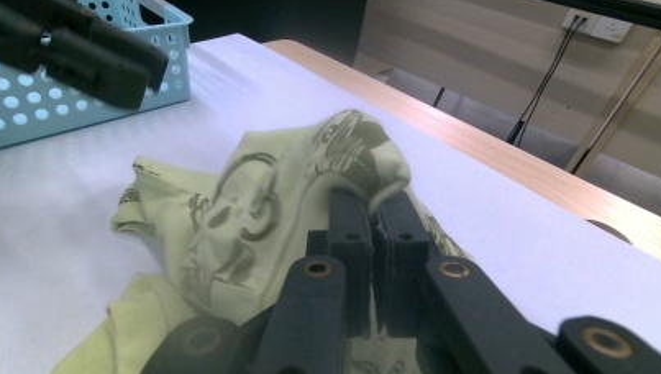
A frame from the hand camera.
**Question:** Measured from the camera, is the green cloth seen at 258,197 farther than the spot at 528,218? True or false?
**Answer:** false

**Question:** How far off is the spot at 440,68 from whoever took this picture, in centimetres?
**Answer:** around 143.7 centimetres

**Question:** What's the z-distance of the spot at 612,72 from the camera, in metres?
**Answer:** around 1.087 metres

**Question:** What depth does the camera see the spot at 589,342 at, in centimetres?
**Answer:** around 5.1 centimetres

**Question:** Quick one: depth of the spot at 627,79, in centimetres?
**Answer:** around 107.3 centimetres

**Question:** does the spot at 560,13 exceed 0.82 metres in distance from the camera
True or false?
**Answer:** true

